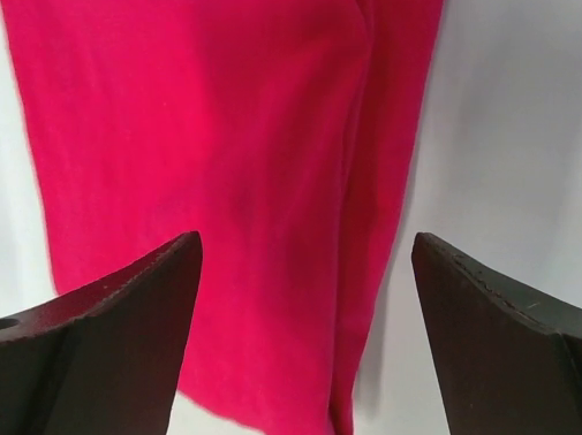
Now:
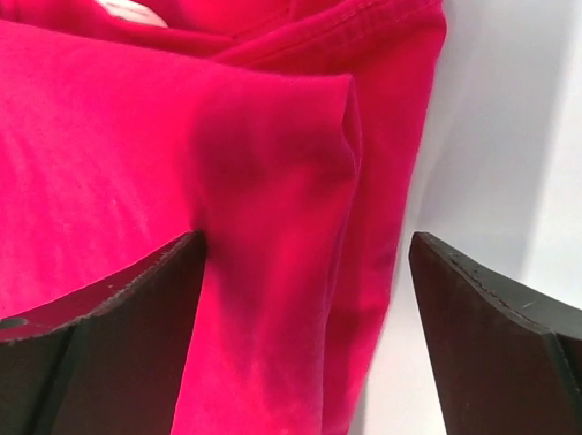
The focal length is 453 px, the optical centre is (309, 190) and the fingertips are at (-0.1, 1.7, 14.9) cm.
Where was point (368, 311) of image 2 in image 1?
[385, 204]
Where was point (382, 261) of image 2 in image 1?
[399, 150]
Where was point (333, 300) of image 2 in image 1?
[347, 186]
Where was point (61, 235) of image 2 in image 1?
[124, 141]
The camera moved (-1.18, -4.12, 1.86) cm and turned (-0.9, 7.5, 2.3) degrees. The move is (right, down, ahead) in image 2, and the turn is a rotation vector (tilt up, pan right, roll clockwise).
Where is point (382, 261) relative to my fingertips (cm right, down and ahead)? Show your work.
In image 1: (399, 150)
Lens distortion: small
With the camera's turn undone = (399, 150) rotated by (0.9, -7.5, -2.3) degrees = (337, 141)
Shift in y = 141 - 261 = -120 px
Pixels from centre = 141 - 190 = -49 px
Depth = (focal length · move down - pixels from centre · move ahead) / shift = (453 · (-4.12) - (-49) · 1.86) / (-120) = (-1866.36 - (-91.14)) / (-120) = -1775.22 / (-120) = 14.8 cm
Right of the camera = (x - centre x) · depth / focal length = (382 - 309) · 14.8 / 453 = 2.4 cm
Down from the camera = (y - centre y) · depth / focal length = (261 - 190) · 14.8 / 453 = 2.3 cm
Offset = (right, down, depth) - fingertips = (2.4, 2.3, 14.8) - (-0.1, 1.7, 14.9) = (2.5, 0.6, -0.1) cm
Is that point where the fingertips would close? maybe
